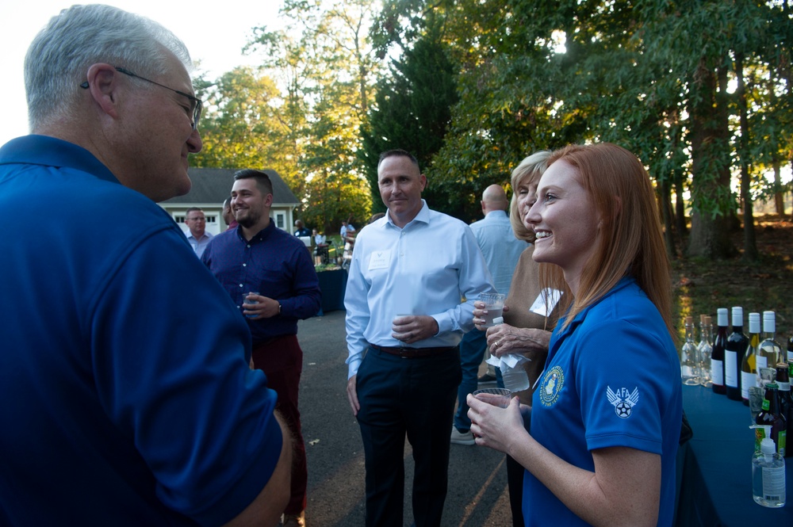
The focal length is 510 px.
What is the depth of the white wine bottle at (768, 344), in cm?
259.4
